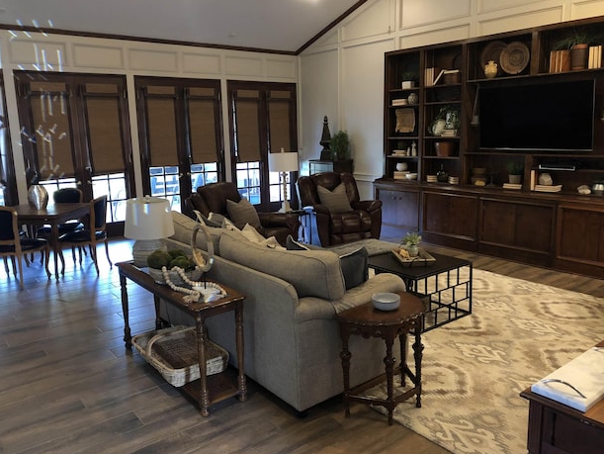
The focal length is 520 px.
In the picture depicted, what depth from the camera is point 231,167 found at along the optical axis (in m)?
9.10

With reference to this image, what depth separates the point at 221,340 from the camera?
11.6 feet

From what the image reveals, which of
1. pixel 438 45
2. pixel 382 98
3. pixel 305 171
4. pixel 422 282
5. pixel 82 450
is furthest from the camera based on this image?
pixel 305 171

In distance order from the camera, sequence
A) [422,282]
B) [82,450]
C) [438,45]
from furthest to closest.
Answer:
1. [438,45]
2. [422,282]
3. [82,450]

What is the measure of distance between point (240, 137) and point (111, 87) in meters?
2.32

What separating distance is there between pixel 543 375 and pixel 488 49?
181 inches

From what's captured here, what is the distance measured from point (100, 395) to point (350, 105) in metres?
6.59

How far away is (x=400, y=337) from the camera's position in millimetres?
3085

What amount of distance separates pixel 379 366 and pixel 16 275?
4.64 meters

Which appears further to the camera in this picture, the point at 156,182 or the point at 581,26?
the point at 156,182

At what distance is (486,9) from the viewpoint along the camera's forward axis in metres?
6.62

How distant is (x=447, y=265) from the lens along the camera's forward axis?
4344 mm

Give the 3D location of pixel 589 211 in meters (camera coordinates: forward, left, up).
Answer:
(5.35, -2.97, 0.16)

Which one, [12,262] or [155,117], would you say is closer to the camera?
[12,262]

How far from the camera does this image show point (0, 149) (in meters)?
7.00

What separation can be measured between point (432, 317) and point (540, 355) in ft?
3.14

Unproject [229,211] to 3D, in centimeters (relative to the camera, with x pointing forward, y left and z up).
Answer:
(598, 83, 18)

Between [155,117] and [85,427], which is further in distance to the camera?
[155,117]

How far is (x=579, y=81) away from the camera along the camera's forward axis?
222 inches

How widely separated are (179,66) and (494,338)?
6.48 metres

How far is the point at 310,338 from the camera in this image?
9.36 feet

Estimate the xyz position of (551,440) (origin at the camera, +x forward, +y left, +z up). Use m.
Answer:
(2.10, -1.01, -0.86)

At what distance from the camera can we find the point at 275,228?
6.18 metres
